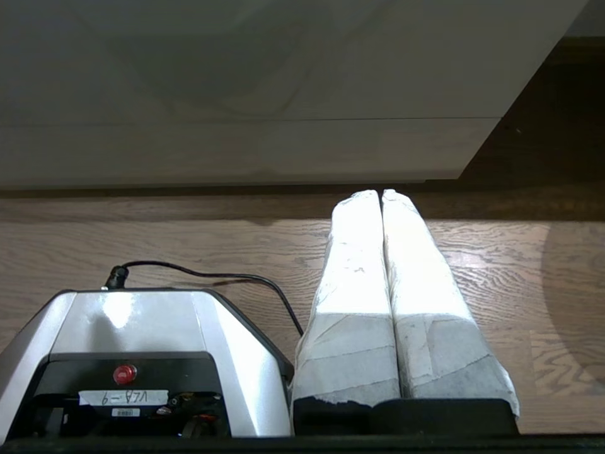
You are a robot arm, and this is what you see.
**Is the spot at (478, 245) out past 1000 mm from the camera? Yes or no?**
No.

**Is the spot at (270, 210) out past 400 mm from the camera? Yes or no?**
Yes.

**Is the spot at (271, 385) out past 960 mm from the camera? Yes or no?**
No.

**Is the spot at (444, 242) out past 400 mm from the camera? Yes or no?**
Yes.

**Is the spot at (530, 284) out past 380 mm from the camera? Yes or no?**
Yes.

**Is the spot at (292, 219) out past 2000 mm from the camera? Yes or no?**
No.

